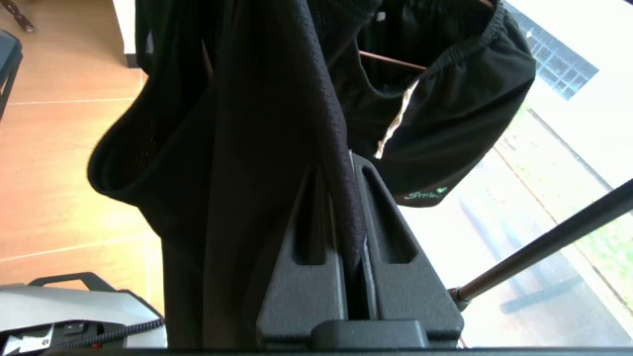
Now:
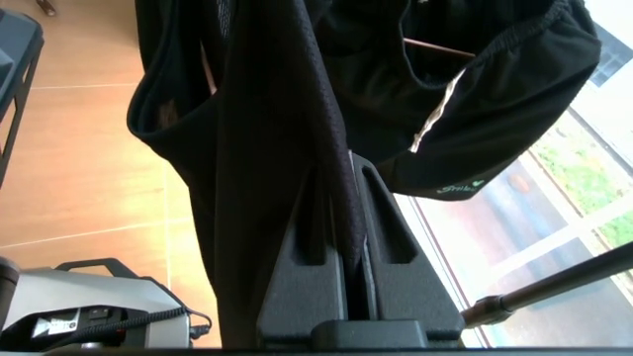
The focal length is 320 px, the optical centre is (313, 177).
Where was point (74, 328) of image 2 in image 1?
[47, 345]
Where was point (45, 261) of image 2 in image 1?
[16, 278]
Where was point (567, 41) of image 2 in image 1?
[505, 58]
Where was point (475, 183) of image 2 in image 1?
[439, 190]
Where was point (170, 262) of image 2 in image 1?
[149, 276]
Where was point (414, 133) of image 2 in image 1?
[378, 140]
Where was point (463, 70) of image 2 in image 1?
[416, 81]
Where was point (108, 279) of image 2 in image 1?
[84, 293]
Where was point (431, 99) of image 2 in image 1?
[391, 107]
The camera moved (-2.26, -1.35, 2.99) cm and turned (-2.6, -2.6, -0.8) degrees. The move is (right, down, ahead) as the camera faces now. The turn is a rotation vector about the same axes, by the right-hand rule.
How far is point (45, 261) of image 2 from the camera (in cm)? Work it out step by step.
In image 1: (16, 278)
Lens distortion: small
With the camera's turn undone = (16, 278) rotated by (2.6, 2.6, 0.8) degrees = (44, 255)
Disparity in y = 255 - 261 = -6 px, too small to triangulate
Estimated depth ≈ 111.3 cm
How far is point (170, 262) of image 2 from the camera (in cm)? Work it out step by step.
In image 1: (149, 276)
Lens distortion: small
With the camera's turn undone = (149, 276) rotated by (2.6, 2.6, 0.8) degrees = (168, 256)
Disparity in y = 256 - 262 = -6 px, too small to triangulate
Estimated depth ≈ 118.6 cm
